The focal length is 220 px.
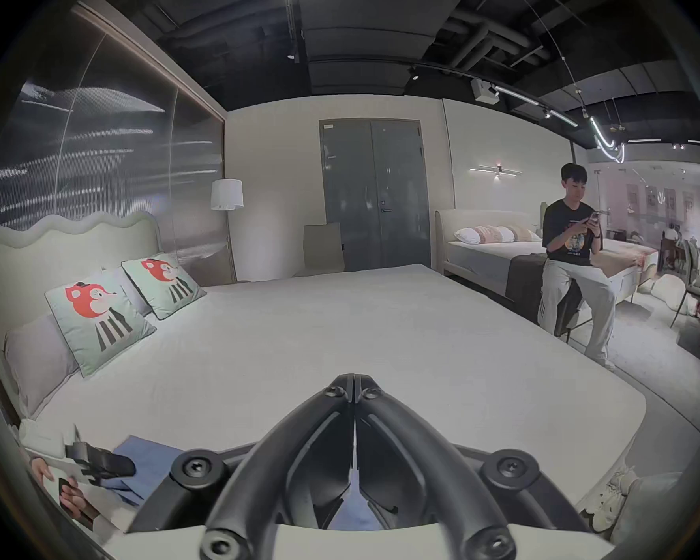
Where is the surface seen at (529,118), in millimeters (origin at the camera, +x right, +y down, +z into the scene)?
(3410, -3133, 2608)

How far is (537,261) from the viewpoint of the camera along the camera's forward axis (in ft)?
4.292

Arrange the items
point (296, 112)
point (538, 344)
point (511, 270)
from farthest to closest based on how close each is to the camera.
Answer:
point (296, 112) > point (511, 270) > point (538, 344)

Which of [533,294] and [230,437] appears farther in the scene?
[533,294]

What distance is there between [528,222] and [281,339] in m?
4.132

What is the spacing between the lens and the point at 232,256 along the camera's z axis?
2856 millimetres

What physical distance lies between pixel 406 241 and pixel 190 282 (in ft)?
8.694

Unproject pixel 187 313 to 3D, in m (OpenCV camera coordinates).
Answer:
(-0.795, 0.165, 0.910)

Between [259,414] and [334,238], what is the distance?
6.144ft

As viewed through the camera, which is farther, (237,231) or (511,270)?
(237,231)

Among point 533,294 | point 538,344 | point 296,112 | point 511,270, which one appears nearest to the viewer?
point 538,344

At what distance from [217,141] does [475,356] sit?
11.480ft

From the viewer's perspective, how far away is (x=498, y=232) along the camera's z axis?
2525mm

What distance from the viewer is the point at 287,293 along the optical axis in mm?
1116

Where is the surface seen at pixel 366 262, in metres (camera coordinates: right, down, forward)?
(0.233, -0.245, 3.079)

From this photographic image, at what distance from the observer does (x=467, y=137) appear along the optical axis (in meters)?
2.699

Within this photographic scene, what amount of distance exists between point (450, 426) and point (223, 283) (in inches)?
110.40

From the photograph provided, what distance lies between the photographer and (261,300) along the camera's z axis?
41.01 inches

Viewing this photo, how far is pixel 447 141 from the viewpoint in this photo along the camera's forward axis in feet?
8.936

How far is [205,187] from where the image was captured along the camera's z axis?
2156 millimetres

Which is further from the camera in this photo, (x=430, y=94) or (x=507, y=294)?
(x=430, y=94)

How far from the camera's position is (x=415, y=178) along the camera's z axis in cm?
284.4

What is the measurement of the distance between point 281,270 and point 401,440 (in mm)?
3076
